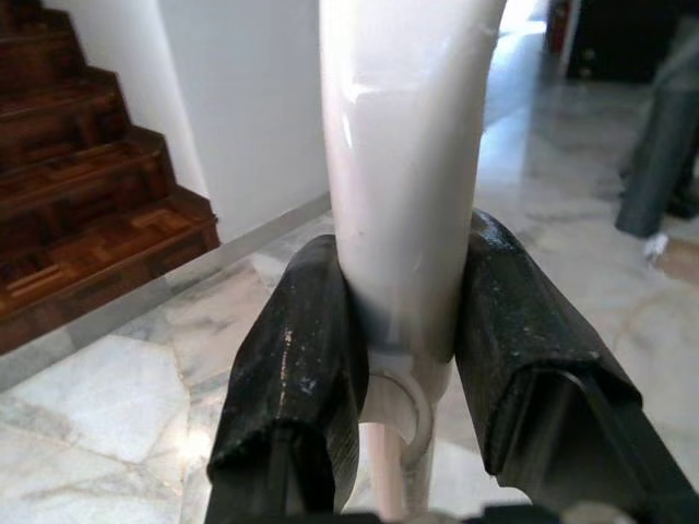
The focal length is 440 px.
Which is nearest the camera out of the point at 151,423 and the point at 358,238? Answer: point at 358,238
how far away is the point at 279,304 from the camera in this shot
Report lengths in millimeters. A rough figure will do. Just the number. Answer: 68
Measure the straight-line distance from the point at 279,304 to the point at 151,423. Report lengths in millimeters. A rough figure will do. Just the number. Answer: 1020
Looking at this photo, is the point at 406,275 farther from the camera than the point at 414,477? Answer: no
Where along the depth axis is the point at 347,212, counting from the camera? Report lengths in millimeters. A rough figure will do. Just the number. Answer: 67
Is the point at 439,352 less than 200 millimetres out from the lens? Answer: yes
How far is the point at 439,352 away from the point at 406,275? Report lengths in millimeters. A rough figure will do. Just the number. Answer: 19
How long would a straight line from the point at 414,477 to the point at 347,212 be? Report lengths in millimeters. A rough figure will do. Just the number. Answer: 62
